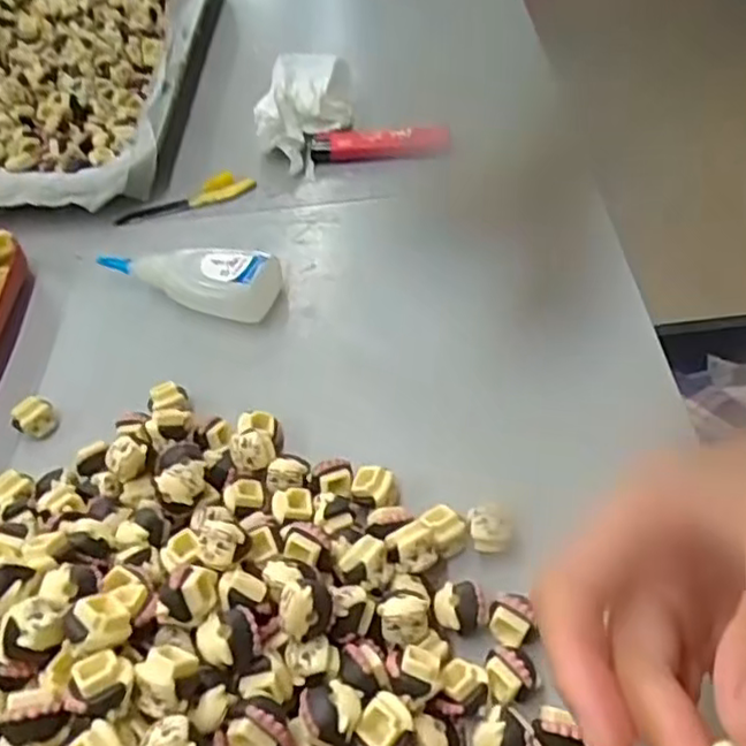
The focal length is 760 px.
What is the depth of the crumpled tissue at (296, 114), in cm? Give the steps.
Opposite edges: (307, 53), (307, 178)
True span parallel to the image plane ≈ 7.4 cm
Span in pixels = 178 − 53 = 125 px
Distance = focal length × true span ÷ span in pixels = 760 × 7.4 ÷ 125 = 45.0 cm
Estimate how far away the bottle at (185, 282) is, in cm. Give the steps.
Opposite edges: (96, 263), (282, 280)
True span parallel to the image plane ≈ 9.0 cm
Span in pixels = √((282 − 96)² + (280 − 263)²) = 187 px
Distance = focal length × true span ÷ span in pixels = 760 × 9.0 ÷ 187 = 36.6 cm
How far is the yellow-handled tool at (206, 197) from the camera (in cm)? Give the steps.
Opposite edges: (115, 219), (255, 181)
True span parallel to the image plane ≈ 8.1 cm
Span in pixels = √((255 − 115)² + (219 − 181)²) = 145 px
Distance = focal length × true span ÷ span in pixels = 760 × 8.1 ÷ 145 = 42.5 cm
